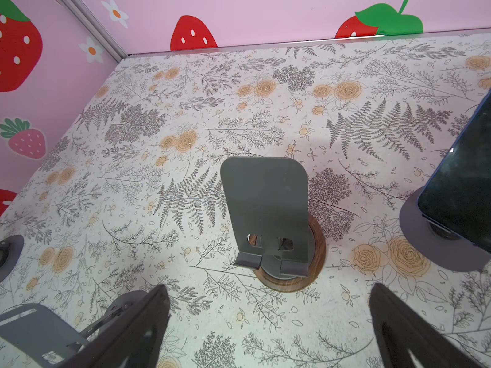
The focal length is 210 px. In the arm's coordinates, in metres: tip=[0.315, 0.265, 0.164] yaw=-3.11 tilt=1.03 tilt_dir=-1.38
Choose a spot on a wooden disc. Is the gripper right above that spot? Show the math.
Wooden disc: at (319, 254)
Where the gripper would land: (304, 305)
Gap right in the image ≈ 0.021 m
Gap up in the image ≈ 0.045 m
Image right, in the arm's axes = (cos(yaw), sin(yaw)) = (cos(-3.11), sin(-3.11)) = (-1.000, -0.032)
Image up, in the arm's axes = (-sin(yaw), cos(yaw)) = (0.032, -1.000)
Move = gap right × image right + gap up × image up = 0.021 × (-1.000, -0.032) + 0.045 × (0.032, -1.000) = (-0.020, -0.046) m
New position = tip + move = (0.315, 0.265) + (-0.020, -0.046) = (0.295, 0.219) m
Distance to move = √((-0.020)² + (-0.046)²) = 0.050 m
Lined up (within 0.02 m)? 0.050 ≥ 0.02, so no
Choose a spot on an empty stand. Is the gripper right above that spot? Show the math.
Empty stand: at (265, 204)
Where the gripper would land: (304, 305)
Gap right in the image ≈ -0.012 m
Gap up in the image ≈ 0.063 m
Image right, in the arm's axes = (cos(yaw), sin(yaw)) = (cos(-3.11), sin(-3.11)) = (-1.000, -0.032)
Image up, in the arm's axes = (-sin(yaw), cos(yaw)) = (0.032, -1.000)
Move = gap right × image right + gap up × image up = -0.012 × (-1.000, -0.032) + 0.063 × (0.032, -1.000) = (0.014, -0.063) m
New position = tip + move = (0.315, 0.265) + (0.014, -0.063) = (0.329, 0.202) m
Distance to move = √(0.014² + (-0.063)²) = 0.065 m
Lined up (within 0.02 m)? 0.065 ≥ 0.02, so no
